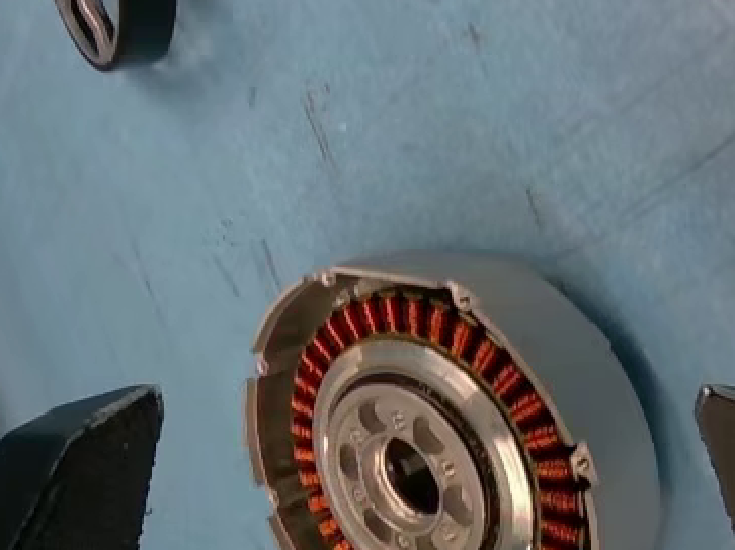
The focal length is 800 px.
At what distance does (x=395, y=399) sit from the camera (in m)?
0.155

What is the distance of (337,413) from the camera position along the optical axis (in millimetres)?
168

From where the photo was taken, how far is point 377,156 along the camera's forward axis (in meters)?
0.187

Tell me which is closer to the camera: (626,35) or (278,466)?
(626,35)

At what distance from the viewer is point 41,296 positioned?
1.114 feet

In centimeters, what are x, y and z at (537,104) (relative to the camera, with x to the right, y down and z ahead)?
(3.2, -3.2, 15.3)

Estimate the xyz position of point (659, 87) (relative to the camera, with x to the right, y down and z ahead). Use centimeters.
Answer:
(4.9, -3.1, 13.5)

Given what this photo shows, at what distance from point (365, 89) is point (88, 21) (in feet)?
0.316

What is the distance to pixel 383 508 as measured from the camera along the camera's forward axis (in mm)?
163

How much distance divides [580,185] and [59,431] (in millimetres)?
106

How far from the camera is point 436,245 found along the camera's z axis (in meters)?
0.179

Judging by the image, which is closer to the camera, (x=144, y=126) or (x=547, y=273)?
(x=547, y=273)

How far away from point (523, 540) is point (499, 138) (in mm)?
79

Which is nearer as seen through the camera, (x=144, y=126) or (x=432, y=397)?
(x=432, y=397)

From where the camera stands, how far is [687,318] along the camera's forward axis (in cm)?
13.7

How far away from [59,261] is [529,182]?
8.88 inches

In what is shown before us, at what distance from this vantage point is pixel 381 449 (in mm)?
162

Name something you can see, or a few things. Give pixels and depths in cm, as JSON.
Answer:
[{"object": "housing", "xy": [450, 472], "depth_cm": 14.8}]
